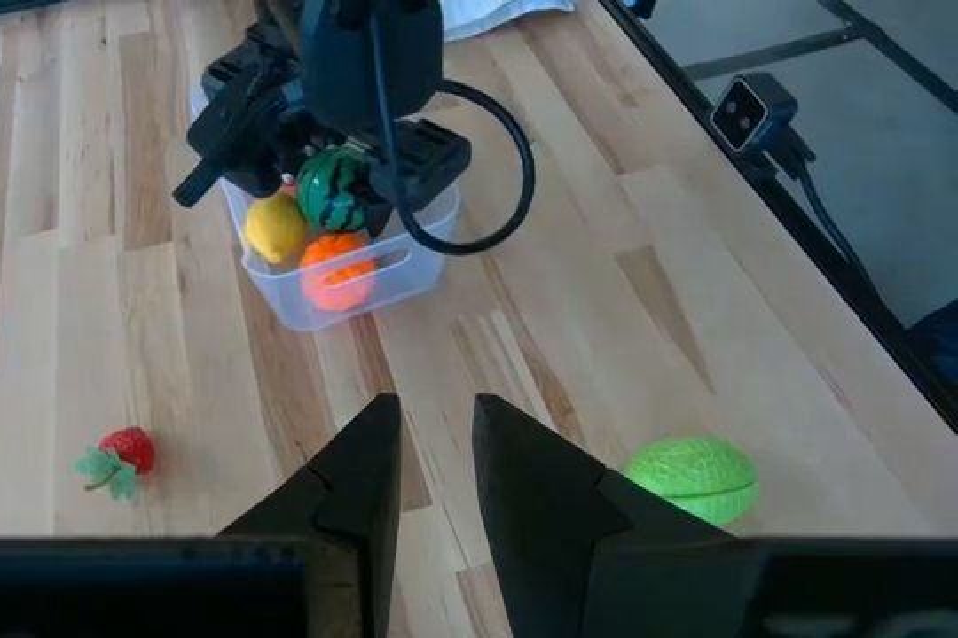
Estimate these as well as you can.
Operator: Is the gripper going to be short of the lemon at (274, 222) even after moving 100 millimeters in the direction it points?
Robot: yes
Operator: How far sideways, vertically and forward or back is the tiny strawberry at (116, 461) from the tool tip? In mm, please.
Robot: 173 to the left; 132 down; 188 forward
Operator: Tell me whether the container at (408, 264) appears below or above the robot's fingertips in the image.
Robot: above
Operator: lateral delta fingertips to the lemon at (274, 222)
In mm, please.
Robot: 85 to the left
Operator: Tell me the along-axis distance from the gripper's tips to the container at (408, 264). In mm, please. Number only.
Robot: 265
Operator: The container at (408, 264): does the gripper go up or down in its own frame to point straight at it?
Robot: down
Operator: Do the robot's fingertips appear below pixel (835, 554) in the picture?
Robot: no
